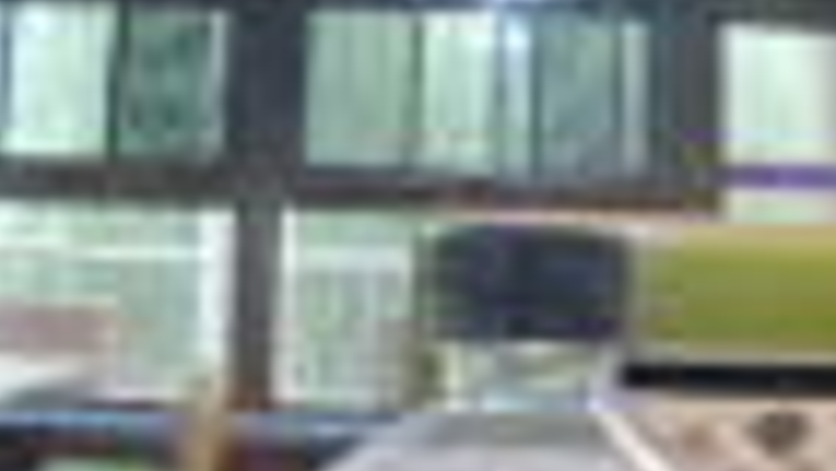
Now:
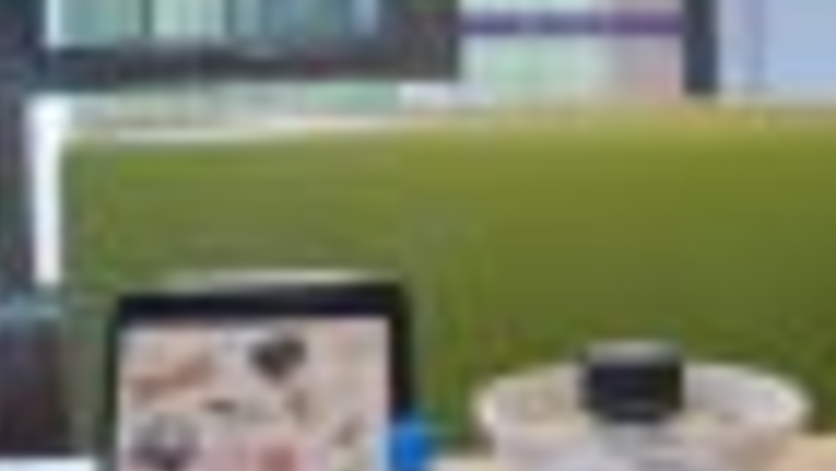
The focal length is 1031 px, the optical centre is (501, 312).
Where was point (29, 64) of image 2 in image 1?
[285, 177]
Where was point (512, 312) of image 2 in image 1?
out of view
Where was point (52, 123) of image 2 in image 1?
[304, 239]
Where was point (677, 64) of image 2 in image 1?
out of view
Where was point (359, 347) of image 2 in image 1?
out of view
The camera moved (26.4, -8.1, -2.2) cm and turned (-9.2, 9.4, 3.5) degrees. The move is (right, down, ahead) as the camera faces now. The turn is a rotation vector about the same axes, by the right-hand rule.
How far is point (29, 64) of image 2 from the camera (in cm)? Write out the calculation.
Same point in image 1: (285, 177)
Lens distortion: too large to triangulate
Estimated depth ≈ 289.6 cm
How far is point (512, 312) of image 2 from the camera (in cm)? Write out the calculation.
Same point in image 1: out of view, so can't triangulate
Estimated depth ≈ 140.2 cm
